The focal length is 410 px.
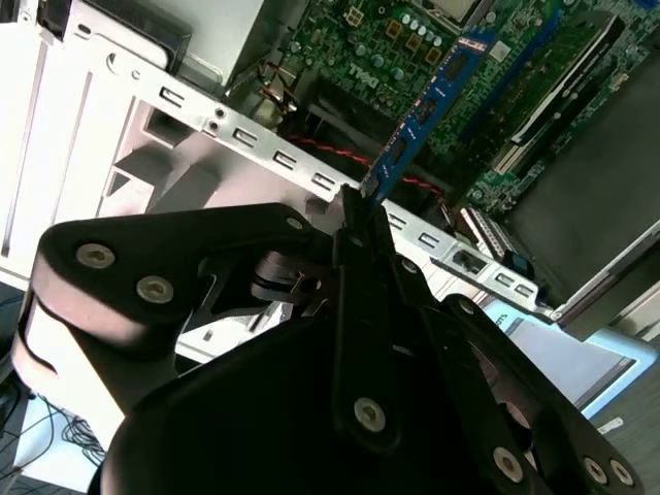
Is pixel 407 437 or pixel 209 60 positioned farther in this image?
pixel 209 60

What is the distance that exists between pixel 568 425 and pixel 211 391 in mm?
79

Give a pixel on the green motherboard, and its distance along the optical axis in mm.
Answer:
(414, 41), 308 mm

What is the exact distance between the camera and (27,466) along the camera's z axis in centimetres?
186.0

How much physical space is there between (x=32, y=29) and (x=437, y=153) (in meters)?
0.289

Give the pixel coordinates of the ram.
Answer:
[424,102]

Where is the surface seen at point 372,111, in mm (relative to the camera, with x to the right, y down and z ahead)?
(31, -93, 287)

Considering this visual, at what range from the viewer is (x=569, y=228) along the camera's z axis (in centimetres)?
30.8

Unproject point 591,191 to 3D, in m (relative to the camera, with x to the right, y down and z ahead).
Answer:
(0.198, -0.040, 0.305)

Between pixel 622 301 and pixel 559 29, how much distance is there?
19.1 centimetres

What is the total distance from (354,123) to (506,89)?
14.3cm

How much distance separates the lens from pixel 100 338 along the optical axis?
72 millimetres

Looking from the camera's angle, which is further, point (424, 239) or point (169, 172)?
point (169, 172)

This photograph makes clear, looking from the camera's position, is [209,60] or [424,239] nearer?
[209,60]

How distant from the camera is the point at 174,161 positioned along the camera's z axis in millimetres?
378

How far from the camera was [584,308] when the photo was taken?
0.245 meters

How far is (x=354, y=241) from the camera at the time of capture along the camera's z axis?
4.83 inches

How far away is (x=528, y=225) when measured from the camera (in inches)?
13.90

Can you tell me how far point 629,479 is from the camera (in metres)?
0.084
